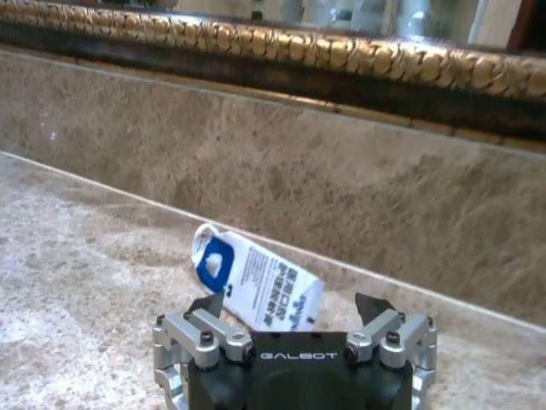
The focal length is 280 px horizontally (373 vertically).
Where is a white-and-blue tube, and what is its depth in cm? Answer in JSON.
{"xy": [259, 283], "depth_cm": 23.0}
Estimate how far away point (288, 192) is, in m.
0.317
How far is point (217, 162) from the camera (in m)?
0.337
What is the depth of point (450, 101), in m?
0.243
